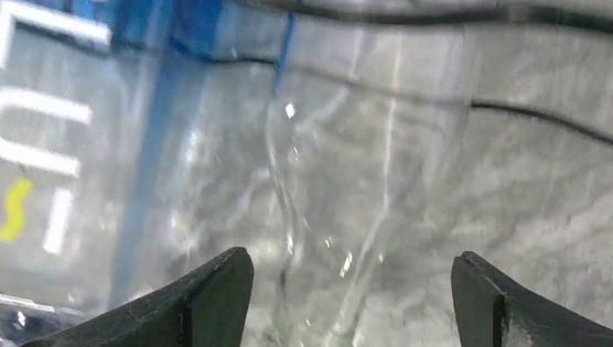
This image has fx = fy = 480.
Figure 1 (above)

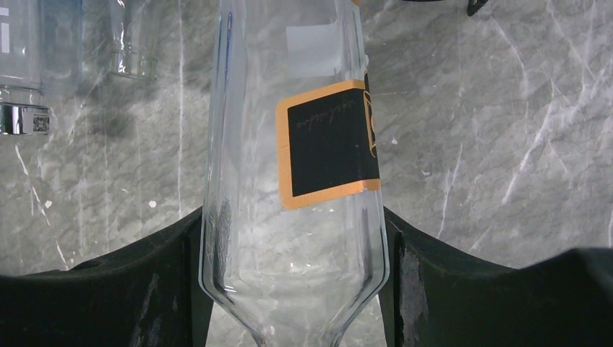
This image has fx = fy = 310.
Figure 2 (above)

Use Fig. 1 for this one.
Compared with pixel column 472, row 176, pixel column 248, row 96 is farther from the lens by 3.0 centimeters.
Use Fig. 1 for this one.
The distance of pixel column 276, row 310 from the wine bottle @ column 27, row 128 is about 11.2 centimeters.
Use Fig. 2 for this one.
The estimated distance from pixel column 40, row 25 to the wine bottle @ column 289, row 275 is 24.5 centimeters.
